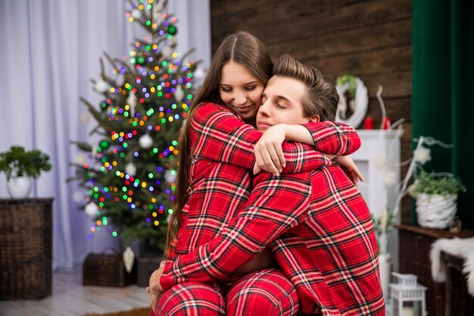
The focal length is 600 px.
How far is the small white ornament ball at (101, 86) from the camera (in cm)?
414.8
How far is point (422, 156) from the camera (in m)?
3.324
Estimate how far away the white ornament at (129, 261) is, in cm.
410.5
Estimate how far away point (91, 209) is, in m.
4.074
